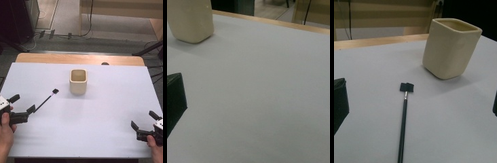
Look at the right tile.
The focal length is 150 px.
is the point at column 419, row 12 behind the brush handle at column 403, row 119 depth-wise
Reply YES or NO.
YES.

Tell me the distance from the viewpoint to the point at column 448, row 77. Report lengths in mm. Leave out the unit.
319

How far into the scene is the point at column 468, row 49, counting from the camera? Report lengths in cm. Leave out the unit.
29.6

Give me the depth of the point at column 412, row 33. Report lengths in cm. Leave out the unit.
230.4

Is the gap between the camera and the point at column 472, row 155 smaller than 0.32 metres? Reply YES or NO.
YES.

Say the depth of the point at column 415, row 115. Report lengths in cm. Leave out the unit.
23.0

